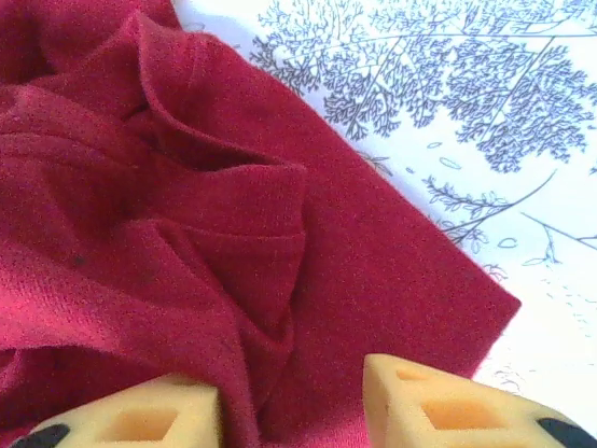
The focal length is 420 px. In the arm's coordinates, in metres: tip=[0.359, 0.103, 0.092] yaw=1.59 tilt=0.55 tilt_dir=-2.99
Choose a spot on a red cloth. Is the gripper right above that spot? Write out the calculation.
Red cloth: pixel (158, 215)
Where the gripper would land: (310, 337)
Error right in the image ~ -0.048 m
Error up in the image ~ 0.040 m
Image right, in the arm's axes = (cos(yaw), sin(yaw)) = (cos(1.59), sin(1.59)) = (-0.019, 1.000)
Image up, in the arm's axes = (-sin(yaw), cos(yaw)) = (-1.000, -0.019)
Move = error right * image right + error up * image up = -0.048 * (-0.019, 1.000) + 0.040 * (-1.000, -0.019) = (-0.039, -0.049) m
New position = tip + move = (0.359, 0.103) + (-0.039, -0.049) = (0.320, 0.054) m
Distance to move = sqrt((-0.039)**2 + (-0.049)**2) = 0.063 m
Lined up (within 0.02 m)? 0.063 >= 0.02, so no
